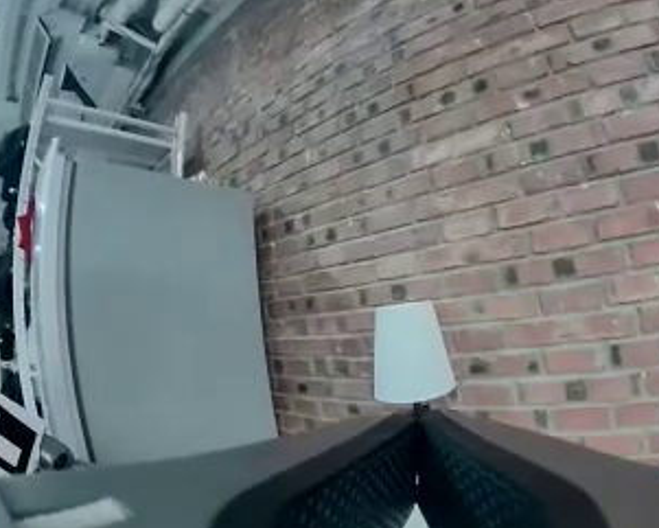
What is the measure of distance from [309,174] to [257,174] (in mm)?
262

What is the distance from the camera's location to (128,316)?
720 millimetres

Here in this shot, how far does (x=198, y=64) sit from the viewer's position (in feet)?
5.094

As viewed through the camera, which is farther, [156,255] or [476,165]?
[156,255]

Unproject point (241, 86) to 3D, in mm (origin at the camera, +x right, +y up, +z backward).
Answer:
(-366, 681, -1225)

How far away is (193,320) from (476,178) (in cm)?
74.3

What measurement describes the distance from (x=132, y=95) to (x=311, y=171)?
1648 mm

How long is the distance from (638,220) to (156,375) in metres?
1.037

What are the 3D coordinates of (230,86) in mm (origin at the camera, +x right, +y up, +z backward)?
(-431, 715, -1287)

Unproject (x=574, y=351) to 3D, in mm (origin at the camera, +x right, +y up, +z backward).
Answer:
(435, -168, -481)

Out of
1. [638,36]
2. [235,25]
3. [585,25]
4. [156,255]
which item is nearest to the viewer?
[638,36]

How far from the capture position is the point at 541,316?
526 mm

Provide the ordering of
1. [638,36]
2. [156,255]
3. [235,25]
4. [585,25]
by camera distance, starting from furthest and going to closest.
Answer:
[235,25] > [156,255] > [585,25] > [638,36]

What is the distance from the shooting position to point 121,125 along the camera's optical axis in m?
1.338

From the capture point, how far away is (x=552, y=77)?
0.493 m

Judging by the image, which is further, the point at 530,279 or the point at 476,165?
the point at 476,165

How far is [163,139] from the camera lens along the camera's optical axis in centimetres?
139.5

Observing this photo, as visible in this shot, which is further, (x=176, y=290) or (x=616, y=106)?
(x=176, y=290)

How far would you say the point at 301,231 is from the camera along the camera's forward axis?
3.172ft

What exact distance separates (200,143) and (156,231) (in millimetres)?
796

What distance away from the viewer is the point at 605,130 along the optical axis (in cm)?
43.3

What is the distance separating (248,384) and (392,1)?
1.133 meters

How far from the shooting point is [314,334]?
3.060ft
